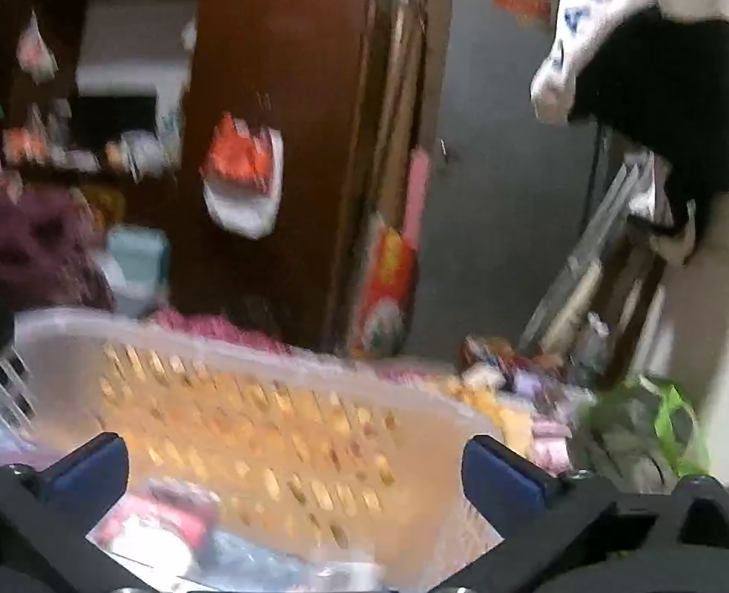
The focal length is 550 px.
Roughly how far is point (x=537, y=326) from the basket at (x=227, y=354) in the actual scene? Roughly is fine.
Just about 5 feet.
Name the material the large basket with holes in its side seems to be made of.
Plastic
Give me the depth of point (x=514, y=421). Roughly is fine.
About 3 feet.
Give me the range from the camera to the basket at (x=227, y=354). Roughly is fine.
Close to 1 foot.
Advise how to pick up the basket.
Grip it firmly by the rim
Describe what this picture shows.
A gripper's two dark fingers are over a pale basket with holes in its side, in a cluttered room with a brown wooden cupboard, a grey door and piles of assorted items.
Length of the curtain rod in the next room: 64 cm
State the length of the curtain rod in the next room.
64 cm
